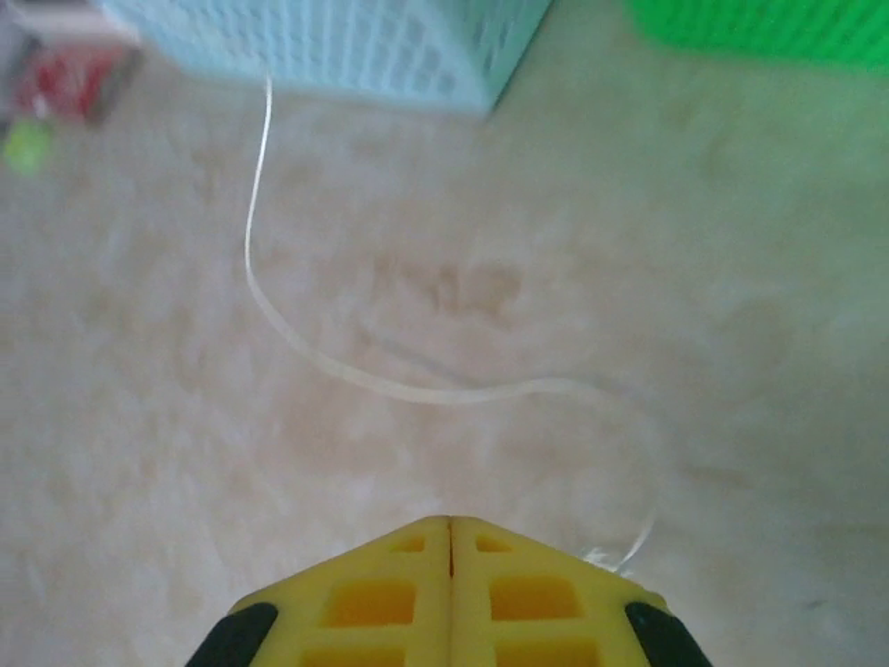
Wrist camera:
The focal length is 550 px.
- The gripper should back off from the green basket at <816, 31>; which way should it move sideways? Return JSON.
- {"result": "left"}
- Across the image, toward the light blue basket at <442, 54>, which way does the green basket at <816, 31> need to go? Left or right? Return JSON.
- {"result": "left"}
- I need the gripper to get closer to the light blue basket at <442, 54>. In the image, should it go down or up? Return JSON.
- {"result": "up"}
